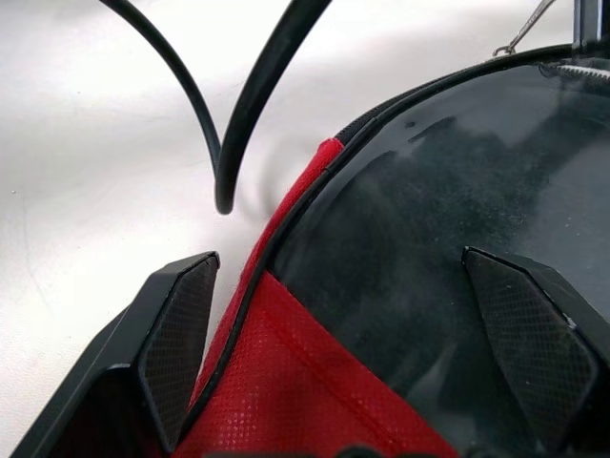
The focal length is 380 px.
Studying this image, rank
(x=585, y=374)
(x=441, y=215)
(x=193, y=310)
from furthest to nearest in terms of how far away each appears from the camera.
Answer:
(x=441, y=215) → (x=193, y=310) → (x=585, y=374)

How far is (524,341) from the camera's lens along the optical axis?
2.98 inches

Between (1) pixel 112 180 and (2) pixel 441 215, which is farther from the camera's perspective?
(1) pixel 112 180

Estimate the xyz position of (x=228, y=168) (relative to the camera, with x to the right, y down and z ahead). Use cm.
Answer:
(-1.8, -1.5, 9.4)

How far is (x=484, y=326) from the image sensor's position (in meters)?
0.088

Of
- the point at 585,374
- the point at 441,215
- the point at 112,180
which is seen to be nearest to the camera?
the point at 585,374

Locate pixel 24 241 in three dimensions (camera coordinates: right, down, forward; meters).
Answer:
(-0.107, 0.005, 0.144)

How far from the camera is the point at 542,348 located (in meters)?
0.070

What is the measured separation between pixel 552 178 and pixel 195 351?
114 millimetres

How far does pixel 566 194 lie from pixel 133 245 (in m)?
0.144

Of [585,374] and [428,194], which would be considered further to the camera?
[428,194]

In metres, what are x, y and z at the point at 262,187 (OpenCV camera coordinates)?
(-0.015, -0.016, 0.145)

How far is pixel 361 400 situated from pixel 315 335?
18mm

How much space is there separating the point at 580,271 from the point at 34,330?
164mm

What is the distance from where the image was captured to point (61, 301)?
126 millimetres

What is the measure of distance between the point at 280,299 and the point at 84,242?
0.089m

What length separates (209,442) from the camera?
0.082 metres

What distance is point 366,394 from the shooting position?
87mm

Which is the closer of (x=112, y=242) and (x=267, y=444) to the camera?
(x=267, y=444)

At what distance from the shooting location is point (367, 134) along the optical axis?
11.9 centimetres

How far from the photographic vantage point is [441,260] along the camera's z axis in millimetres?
106

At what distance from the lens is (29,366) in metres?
0.113

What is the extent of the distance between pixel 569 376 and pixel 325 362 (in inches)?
1.92
